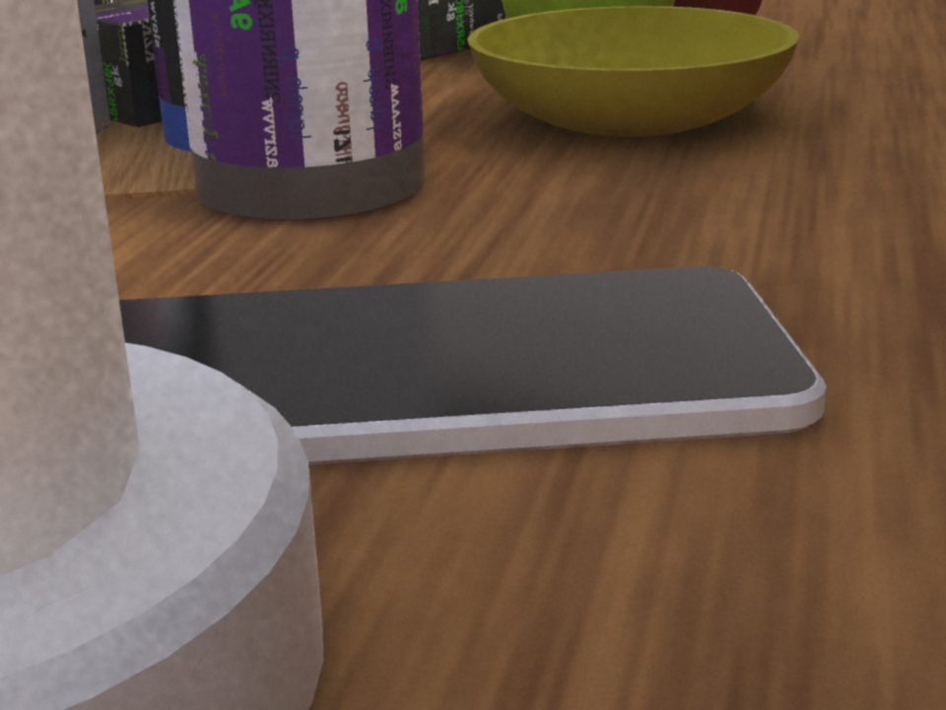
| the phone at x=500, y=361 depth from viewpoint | 0.29 m. |
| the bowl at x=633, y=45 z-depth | 0.53 m. |
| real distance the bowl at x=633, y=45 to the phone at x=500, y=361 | 0.28 m. |
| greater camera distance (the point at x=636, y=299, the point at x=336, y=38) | The point at x=336, y=38. |
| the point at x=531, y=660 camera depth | 0.21 m. |
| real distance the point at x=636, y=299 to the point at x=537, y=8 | 0.26 m. |
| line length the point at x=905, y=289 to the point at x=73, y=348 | 0.23 m. |
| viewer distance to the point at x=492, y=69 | 0.46 m. |
